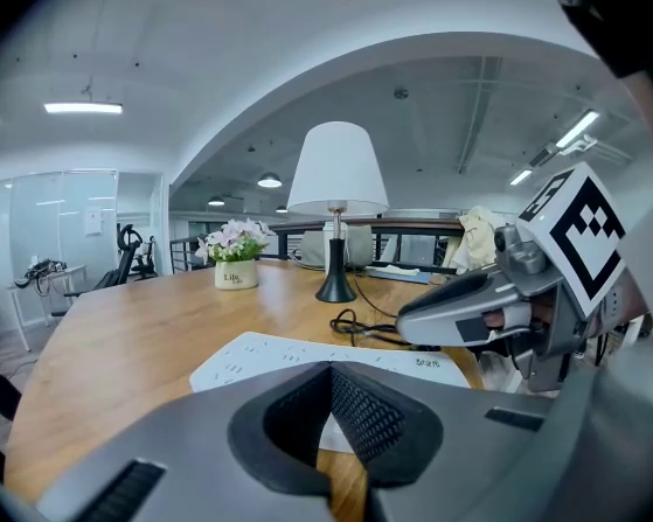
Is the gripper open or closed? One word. Open
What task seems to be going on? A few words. Perhaps handling the white perforated board
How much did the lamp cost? The photo can't show what the lamp cost.
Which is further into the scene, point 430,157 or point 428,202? point 428,202
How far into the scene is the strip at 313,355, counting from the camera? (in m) 0.15m
